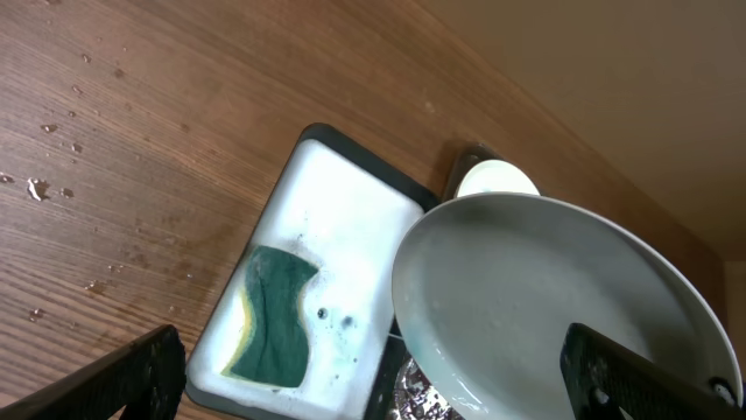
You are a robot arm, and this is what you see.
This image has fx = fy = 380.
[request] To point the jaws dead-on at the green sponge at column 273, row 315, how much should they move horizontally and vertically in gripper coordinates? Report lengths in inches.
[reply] left by 3.6 inches / down by 6.6 inches
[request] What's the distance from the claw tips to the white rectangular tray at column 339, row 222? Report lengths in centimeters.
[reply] around 31.2 centimeters
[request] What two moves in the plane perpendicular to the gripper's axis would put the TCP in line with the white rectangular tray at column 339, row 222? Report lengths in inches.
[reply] left by 1.4 inches / down by 4.6 inches
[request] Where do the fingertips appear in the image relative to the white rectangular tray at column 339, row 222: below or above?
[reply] below
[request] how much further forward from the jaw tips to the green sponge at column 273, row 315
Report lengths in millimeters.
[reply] around 199 millimeters
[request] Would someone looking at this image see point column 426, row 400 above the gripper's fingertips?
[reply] no
